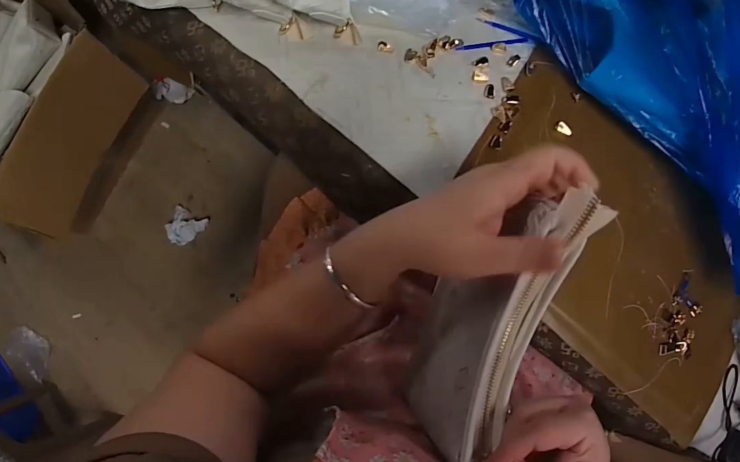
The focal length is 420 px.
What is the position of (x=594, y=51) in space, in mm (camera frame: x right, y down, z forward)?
(249, -179, 372)

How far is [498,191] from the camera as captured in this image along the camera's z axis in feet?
0.771

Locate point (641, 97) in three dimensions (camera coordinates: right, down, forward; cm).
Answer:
(29.8, -12.7, 36.2)

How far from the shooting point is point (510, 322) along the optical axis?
0.867 ft

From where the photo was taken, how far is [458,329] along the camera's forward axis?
1.001 ft

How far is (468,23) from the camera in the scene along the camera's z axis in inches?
16.84

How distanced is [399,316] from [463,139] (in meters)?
0.216

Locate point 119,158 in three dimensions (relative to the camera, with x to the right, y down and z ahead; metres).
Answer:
(-0.795, -0.217, 1.147)

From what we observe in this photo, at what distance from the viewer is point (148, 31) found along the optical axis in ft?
1.549

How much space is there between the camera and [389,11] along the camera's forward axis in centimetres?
41.1

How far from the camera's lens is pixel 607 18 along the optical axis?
35.9 cm

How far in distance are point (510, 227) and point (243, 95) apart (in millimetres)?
335

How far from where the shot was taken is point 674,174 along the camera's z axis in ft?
1.345

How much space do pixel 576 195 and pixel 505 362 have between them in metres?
0.128

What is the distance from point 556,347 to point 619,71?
0.298 meters

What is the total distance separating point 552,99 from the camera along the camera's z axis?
0.414 m
